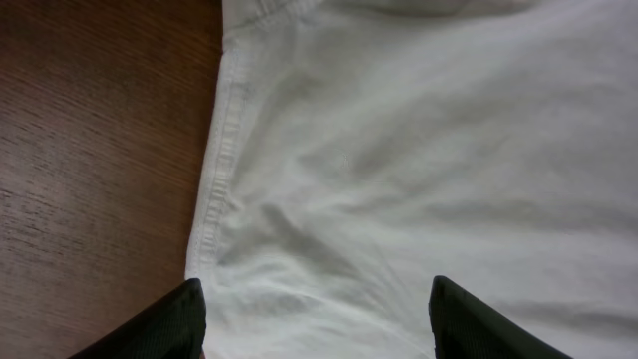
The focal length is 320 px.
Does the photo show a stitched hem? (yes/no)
yes
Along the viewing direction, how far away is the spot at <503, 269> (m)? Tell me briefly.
The spot at <503, 269> sits about 0.173 metres away.
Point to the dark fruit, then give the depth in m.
I don't see any dark fruit in this image.
